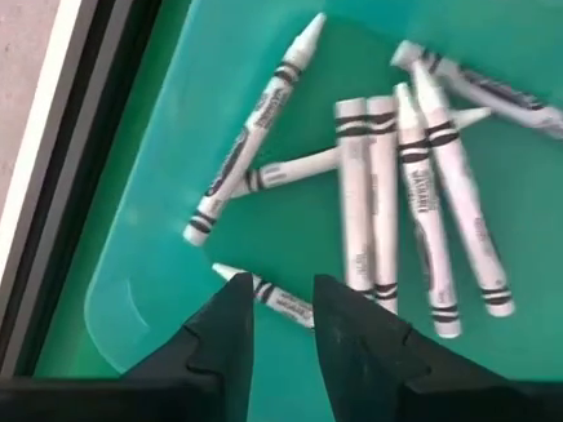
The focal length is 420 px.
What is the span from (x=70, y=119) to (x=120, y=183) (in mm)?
32

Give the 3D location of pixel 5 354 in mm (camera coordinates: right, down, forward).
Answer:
(-133, 69, 188)

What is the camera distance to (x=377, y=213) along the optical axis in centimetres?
14.6

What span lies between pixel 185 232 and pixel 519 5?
0.134 m

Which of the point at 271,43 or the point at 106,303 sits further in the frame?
the point at 271,43

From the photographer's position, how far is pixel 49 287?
0.599 ft

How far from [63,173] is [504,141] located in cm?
16.5

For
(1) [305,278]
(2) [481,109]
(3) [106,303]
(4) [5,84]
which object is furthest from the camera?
(4) [5,84]

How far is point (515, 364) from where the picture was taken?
16.2cm

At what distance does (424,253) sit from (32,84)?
119.8 cm

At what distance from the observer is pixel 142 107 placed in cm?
16.5

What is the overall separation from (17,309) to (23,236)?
0.123ft

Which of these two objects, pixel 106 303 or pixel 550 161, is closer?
pixel 106 303

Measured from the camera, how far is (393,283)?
15.4cm

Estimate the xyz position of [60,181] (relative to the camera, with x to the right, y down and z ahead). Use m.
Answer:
(-0.092, -0.012, 0.165)

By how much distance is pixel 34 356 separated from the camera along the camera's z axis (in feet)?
0.646

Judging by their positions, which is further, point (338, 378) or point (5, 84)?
point (5, 84)

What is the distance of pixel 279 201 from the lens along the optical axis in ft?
0.532

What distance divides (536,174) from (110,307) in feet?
0.477

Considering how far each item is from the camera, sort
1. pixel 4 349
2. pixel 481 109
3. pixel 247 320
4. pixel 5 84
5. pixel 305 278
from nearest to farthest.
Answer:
pixel 247 320 < pixel 481 109 < pixel 305 278 < pixel 4 349 < pixel 5 84

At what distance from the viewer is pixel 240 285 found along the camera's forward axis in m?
0.095

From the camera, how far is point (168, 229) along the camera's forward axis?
0.153m

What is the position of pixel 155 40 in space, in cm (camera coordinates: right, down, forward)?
(-4.9, -6.5, 15.8)
